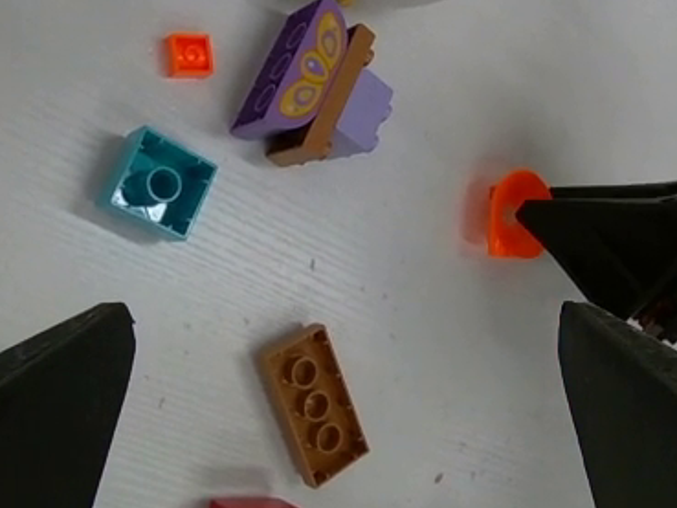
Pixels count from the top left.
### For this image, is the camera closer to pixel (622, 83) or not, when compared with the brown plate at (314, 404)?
No

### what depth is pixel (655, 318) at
33.8 cm

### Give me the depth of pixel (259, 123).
28.4 cm

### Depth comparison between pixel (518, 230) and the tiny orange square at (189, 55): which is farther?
Pixel (518, 230)

